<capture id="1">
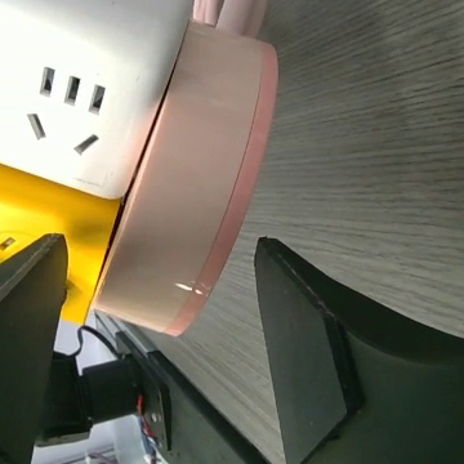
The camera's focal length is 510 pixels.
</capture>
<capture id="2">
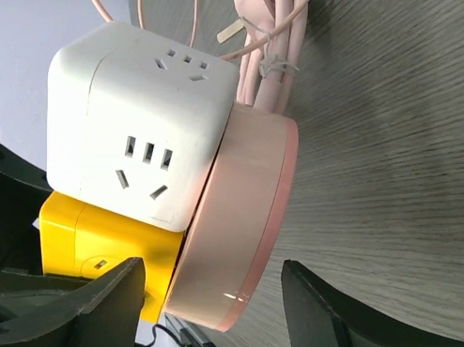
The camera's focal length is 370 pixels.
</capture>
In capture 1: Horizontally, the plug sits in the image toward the left.
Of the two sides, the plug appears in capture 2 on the left.
